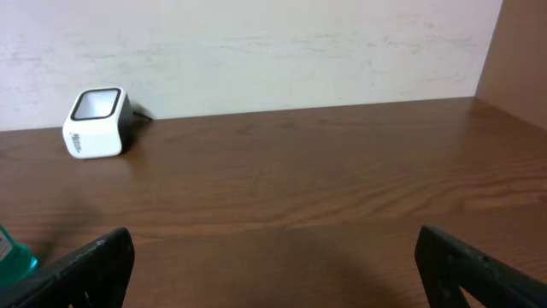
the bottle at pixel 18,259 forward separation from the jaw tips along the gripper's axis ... 12.8 cm
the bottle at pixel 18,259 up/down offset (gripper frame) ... Down by 13.6 cm
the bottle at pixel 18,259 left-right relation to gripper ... Left
